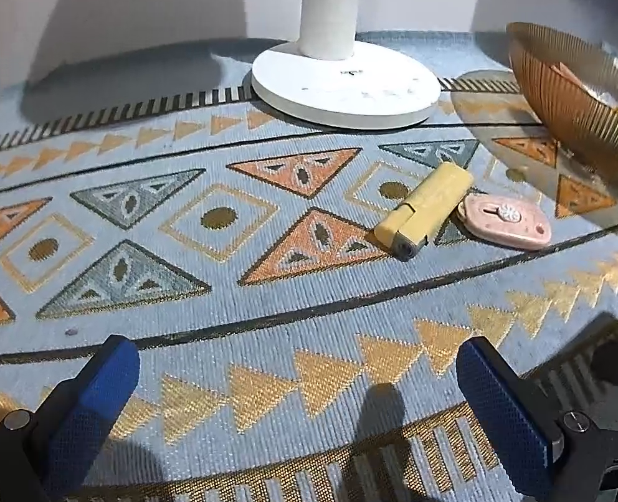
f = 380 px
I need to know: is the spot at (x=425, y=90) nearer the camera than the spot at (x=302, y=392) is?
no
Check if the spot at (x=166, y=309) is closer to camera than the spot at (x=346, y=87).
yes
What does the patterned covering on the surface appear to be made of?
Woven fabric.
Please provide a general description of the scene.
A surface is covered with a blue cloth bearing geometric patterns, including triangles and diamonds. A yellow object with a dark end rests beside a rounded pink object, with a round white base and post behind them and a ribbed amber bowl to the right. Two blue-padded gripper fingers are visible at the lower edges of the view.
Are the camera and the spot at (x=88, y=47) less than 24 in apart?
yes
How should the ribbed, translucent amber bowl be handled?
Gently, keeping it upright.
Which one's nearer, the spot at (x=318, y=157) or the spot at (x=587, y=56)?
Weighing the spot at (x=318, y=157) against the spot at (x=587, y=56) for camera distance, the nearer is the spot at (x=318, y=157).
